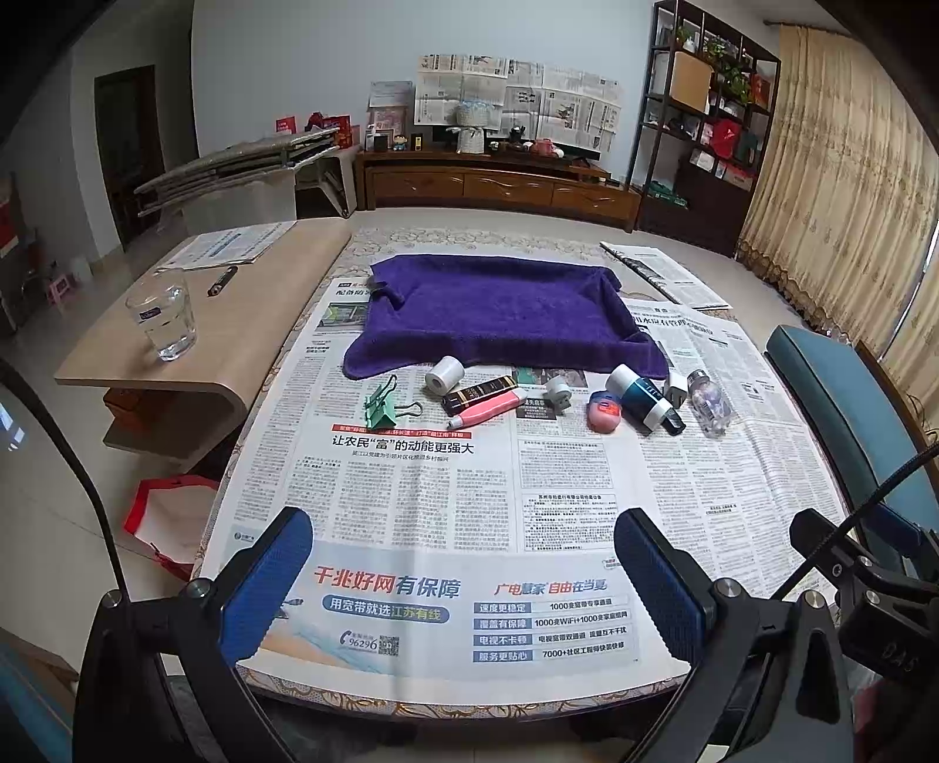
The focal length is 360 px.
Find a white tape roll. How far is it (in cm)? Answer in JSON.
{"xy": [444, 372], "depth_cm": 36.0}
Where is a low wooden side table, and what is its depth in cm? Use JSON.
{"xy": [234, 306], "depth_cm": 40.2}
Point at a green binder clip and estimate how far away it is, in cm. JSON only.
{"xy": [381, 408], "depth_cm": 34.7}
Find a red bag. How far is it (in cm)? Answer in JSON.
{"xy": [171, 523], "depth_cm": 44.0}
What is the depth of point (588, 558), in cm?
26.4
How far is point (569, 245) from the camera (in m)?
0.697
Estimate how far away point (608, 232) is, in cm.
200.9
